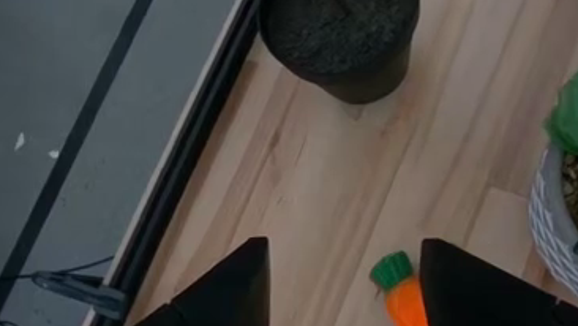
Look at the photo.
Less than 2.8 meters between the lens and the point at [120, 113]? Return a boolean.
true
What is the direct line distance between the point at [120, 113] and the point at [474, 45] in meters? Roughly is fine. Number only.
1.41
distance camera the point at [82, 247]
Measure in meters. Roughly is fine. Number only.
1.55
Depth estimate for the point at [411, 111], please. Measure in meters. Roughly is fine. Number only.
0.42
